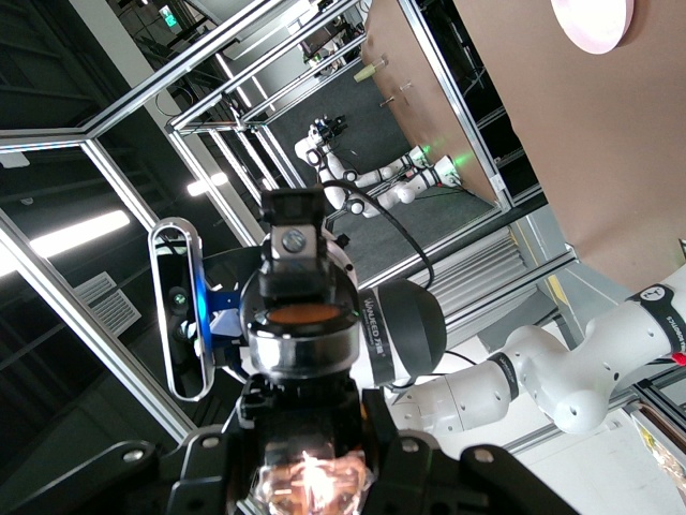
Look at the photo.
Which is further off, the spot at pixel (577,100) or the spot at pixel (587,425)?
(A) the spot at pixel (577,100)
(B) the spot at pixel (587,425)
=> A
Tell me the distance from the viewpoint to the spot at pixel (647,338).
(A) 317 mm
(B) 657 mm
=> B
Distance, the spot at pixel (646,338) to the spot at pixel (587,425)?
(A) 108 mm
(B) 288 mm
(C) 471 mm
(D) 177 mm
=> D
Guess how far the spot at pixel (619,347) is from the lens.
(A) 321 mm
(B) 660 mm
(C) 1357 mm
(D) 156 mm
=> B
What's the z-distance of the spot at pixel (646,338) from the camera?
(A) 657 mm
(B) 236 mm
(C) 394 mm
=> A
